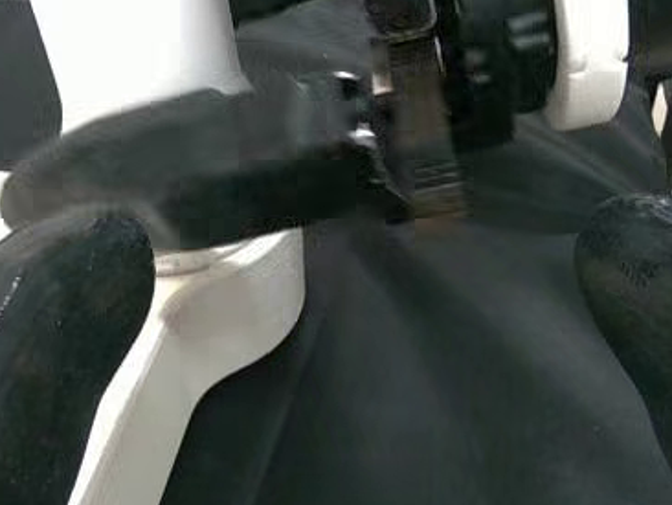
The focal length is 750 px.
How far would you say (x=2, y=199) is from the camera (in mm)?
134

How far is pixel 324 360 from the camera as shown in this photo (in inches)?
7.20

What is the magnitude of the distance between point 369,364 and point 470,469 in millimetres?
34

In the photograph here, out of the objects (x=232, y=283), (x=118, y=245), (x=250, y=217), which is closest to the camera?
(x=118, y=245)

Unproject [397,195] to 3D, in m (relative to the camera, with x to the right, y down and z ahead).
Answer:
(0.009, -0.009, 0.116)

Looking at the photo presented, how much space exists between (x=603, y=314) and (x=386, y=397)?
8.4cm

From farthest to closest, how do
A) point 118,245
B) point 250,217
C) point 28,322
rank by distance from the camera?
point 250,217 > point 118,245 > point 28,322

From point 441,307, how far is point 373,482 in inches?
1.93

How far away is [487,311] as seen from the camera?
0.188 metres

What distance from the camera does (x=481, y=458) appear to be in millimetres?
162

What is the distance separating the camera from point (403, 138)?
112mm

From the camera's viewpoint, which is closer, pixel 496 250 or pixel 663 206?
pixel 663 206

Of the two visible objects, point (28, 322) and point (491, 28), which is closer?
point (28, 322)

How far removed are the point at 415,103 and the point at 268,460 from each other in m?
0.091

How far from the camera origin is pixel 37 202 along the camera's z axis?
0.415ft

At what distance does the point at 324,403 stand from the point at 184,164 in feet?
0.265

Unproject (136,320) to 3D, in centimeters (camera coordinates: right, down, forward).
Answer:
(-2.6, 0.9, 9.7)

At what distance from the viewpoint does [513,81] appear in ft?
0.378

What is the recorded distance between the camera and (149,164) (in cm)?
11.5

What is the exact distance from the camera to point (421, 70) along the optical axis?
0.110 metres

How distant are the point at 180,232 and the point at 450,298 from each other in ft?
0.300

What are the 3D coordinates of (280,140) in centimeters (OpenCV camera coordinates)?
(-0.8, -1.7, 11.1)

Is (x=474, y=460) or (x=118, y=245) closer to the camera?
(x=118, y=245)
